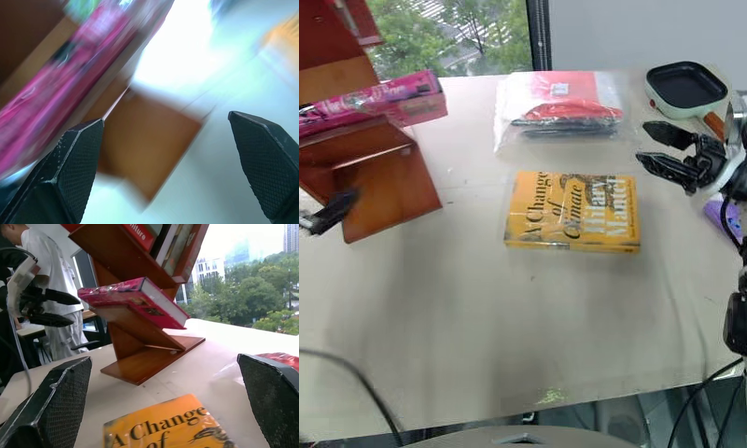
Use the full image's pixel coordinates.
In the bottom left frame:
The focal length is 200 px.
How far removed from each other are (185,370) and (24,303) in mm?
345

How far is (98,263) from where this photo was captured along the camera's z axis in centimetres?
51.5

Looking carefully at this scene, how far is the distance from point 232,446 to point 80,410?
186 mm

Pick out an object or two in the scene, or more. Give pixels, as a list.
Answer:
- white shirt (46, 273)

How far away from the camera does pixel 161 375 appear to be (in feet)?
1.405

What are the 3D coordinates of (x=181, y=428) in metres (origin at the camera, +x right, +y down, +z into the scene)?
(0.038, 0.111, 0.237)

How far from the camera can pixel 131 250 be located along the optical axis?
0.416 metres

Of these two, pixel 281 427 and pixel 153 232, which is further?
pixel 153 232

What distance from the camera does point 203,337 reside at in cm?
57.7

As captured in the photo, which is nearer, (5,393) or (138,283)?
(138,283)

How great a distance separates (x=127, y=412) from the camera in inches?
13.01

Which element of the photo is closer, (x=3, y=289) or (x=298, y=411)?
(x=298, y=411)

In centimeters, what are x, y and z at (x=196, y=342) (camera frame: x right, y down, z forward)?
(12.4, 1.8, 53.8)

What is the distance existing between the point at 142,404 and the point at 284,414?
297mm

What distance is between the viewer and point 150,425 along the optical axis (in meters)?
0.252

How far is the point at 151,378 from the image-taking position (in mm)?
427

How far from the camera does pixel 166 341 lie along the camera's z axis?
0.495 metres

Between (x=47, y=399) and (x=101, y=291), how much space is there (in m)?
0.334
